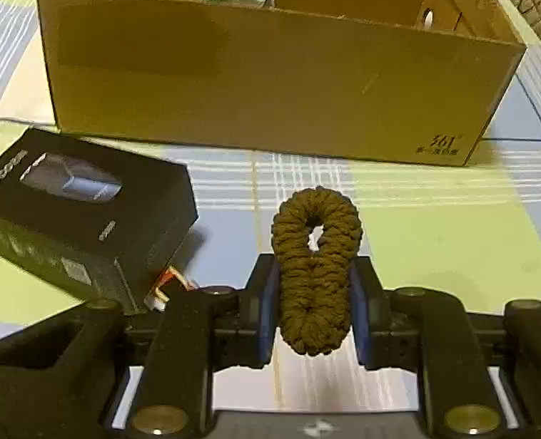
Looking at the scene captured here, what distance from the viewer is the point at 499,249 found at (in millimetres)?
372

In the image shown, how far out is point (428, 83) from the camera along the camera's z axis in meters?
0.34

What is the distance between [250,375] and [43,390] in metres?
0.23

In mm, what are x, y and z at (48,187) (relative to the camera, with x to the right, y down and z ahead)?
(-127, -15, 287)

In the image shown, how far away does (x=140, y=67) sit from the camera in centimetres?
33.1

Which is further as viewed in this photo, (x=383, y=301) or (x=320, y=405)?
(x=320, y=405)

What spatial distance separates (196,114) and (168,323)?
11.44 inches

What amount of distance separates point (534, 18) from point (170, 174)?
0.73m

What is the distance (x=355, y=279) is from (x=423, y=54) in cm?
24.5

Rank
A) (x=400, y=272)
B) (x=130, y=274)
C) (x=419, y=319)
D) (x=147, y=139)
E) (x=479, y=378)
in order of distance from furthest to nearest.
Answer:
(x=147, y=139) → (x=400, y=272) → (x=130, y=274) → (x=419, y=319) → (x=479, y=378)

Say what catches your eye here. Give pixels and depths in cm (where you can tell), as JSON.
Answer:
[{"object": "small toy car", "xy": [175, 283]}, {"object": "open cardboard box", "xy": [275, 73], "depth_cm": 33.7}, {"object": "brown braided scrunchie", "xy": [315, 258], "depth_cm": 14.8}, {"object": "black product box", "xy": [82, 215], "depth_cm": 27.0}]

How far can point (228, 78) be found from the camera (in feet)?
1.11

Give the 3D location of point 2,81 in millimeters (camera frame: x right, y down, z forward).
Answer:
(-232, -109, 404)

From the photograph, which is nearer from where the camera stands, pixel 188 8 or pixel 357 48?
pixel 188 8

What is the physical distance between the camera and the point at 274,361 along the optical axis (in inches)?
11.84

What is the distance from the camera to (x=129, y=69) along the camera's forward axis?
333 mm

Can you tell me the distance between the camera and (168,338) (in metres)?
0.09

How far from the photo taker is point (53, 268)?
284mm
